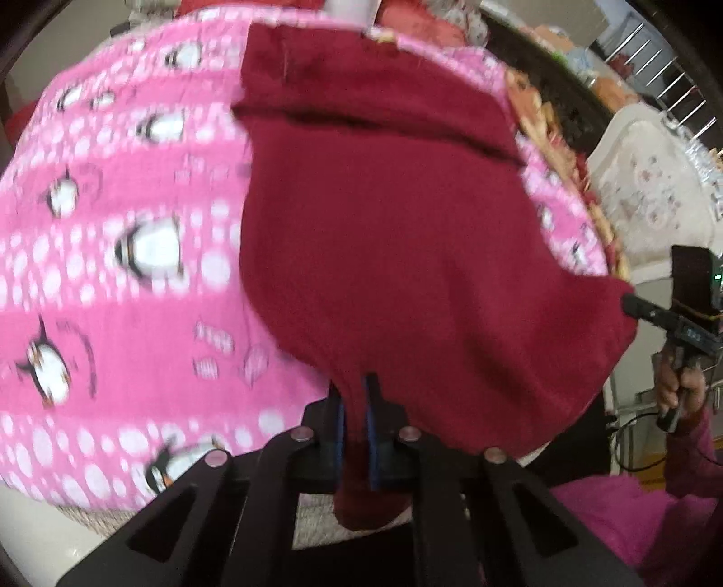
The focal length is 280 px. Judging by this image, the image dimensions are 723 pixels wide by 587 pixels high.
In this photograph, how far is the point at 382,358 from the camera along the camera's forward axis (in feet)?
0.498

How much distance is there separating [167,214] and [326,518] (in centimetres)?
22.8

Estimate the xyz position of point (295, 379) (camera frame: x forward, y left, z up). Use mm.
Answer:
(154, 31, -41)

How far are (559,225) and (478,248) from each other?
0.934 ft

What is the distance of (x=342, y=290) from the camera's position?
154mm

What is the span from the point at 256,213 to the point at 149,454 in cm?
16.0

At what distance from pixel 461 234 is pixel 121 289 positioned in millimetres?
245

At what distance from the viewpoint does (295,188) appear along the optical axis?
6.86 inches

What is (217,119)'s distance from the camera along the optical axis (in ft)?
0.632

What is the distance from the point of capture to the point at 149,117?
0.164 metres

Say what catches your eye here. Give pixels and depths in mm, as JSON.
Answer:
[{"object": "maroon garment", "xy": [398, 253], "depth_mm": 173}, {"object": "pink penguin blanket", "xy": [136, 289], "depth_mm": 135}]

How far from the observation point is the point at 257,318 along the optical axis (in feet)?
0.513

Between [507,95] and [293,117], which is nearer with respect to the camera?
[293,117]

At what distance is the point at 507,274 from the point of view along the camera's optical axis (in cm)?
20.0

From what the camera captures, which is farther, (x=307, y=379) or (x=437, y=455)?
(x=307, y=379)

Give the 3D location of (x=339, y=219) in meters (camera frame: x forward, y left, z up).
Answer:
(0.172, 0.007, 0.058)

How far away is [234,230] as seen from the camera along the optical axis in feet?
0.553

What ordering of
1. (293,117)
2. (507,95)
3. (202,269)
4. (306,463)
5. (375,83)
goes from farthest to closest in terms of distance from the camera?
1. (507,95)
2. (375,83)
3. (293,117)
4. (202,269)
5. (306,463)
